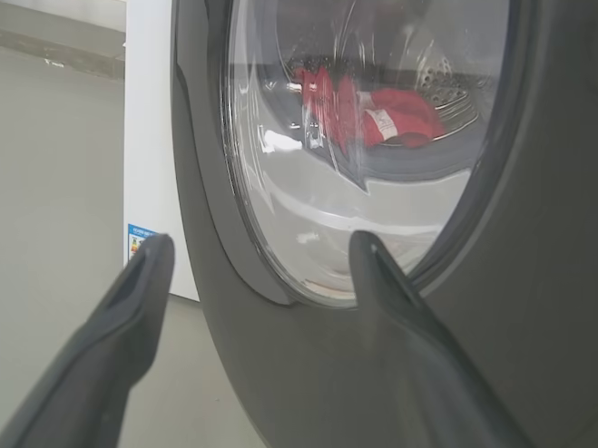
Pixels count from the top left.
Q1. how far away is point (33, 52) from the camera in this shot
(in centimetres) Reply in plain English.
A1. Depth: 106.3 centimeters.

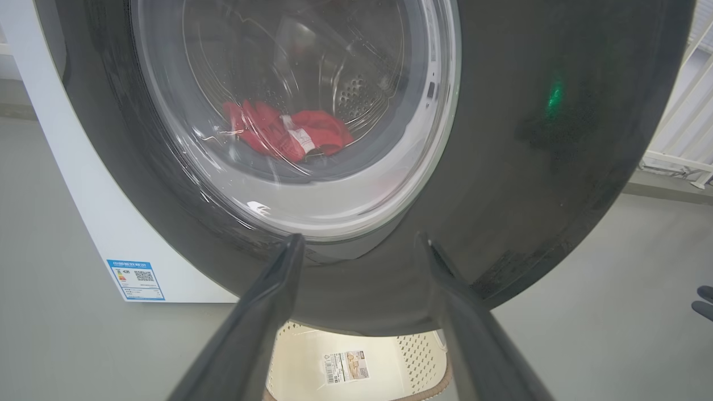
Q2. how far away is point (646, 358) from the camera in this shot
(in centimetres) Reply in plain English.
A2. Depth: 67.7 centimeters.

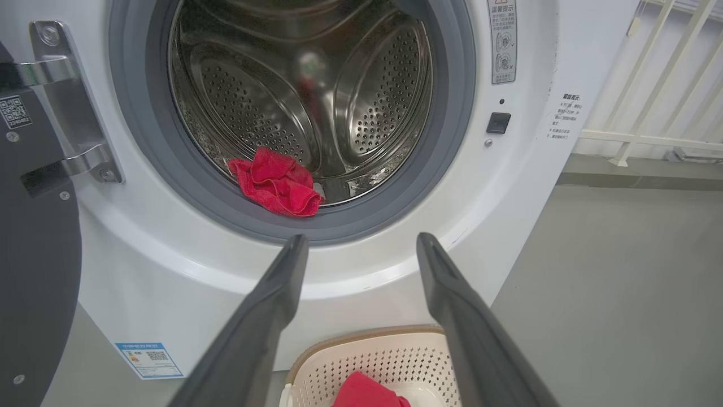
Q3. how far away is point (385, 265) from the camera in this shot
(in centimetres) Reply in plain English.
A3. Depth: 38.4 centimeters.

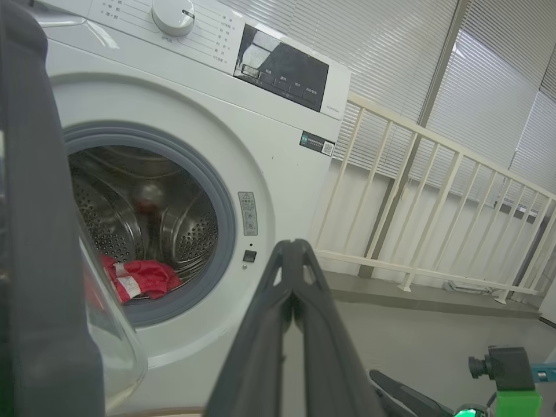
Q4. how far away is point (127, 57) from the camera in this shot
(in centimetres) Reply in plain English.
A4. Depth: 35.7 centimeters.

